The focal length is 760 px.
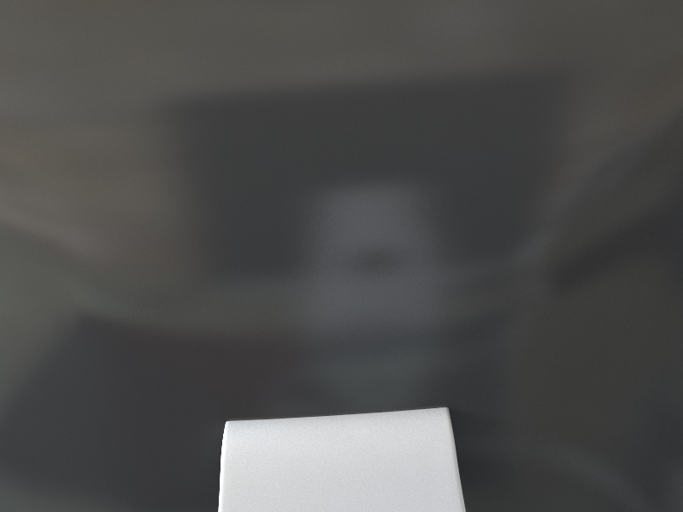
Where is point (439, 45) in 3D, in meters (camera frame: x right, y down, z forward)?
(0.04, -0.09, 0.32)

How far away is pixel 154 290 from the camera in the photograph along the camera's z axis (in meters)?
0.35

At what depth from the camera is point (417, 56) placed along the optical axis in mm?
318

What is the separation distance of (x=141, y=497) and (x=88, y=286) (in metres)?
0.11

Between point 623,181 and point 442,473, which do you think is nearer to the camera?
point 623,181

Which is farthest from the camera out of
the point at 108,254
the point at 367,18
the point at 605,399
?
the point at 605,399

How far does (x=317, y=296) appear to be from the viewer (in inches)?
13.6

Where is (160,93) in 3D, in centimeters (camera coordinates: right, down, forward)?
(-8, -7, 33)

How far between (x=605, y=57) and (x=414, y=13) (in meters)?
0.08

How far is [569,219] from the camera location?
33cm

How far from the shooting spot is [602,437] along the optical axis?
1.22 ft

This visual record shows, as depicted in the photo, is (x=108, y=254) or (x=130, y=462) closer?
(x=108, y=254)

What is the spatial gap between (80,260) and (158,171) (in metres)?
0.05

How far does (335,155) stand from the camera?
0.33 metres

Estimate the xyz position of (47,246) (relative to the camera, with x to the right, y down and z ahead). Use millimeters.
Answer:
(-131, -4, 344)

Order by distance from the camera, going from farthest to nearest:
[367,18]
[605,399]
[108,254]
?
1. [605,399]
2. [108,254]
3. [367,18]

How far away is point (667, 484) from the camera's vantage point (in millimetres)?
387

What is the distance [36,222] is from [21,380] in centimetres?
8

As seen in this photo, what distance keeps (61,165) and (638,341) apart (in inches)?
10.8

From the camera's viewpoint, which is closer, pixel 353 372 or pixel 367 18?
pixel 367 18

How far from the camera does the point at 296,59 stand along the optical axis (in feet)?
1.05

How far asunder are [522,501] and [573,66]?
21cm

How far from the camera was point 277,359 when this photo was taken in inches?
14.0
